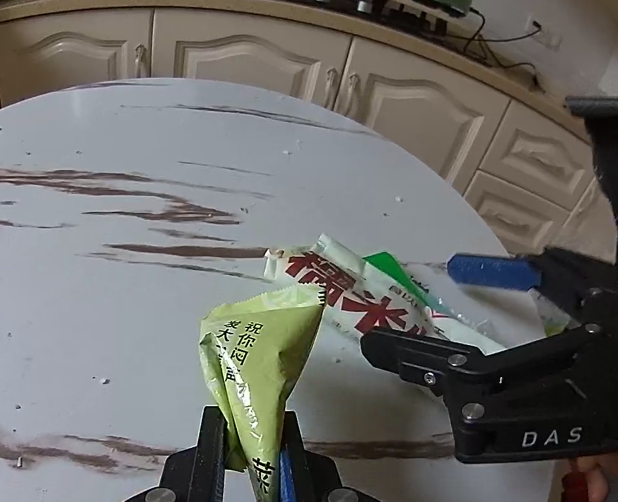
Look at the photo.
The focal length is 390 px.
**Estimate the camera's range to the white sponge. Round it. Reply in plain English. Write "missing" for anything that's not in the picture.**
missing

**Which is the more faraway one, the surface at [470, 101] or the surface at [108, 485]? Reply in plain English.**
The surface at [470, 101], it's more distant.

**Tell me the distance from the viewpoint to the surface at [545, 89]. Round it. Reply in plain English.**
1.18m from the camera.

